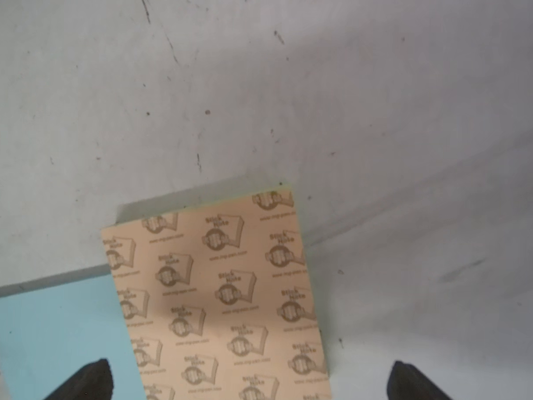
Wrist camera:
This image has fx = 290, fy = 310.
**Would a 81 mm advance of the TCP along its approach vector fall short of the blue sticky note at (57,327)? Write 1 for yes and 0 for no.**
0

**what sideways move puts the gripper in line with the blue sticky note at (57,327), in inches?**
left by 3.5

